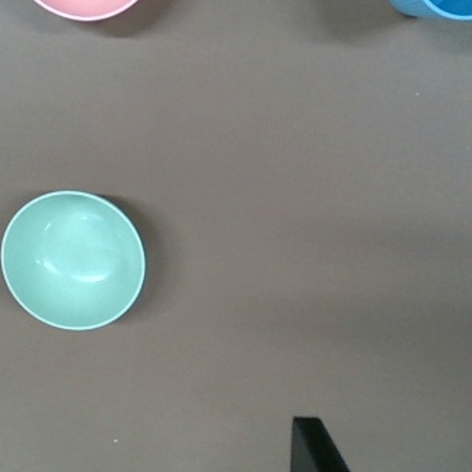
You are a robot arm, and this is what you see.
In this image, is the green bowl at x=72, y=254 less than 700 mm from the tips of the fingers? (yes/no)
Yes
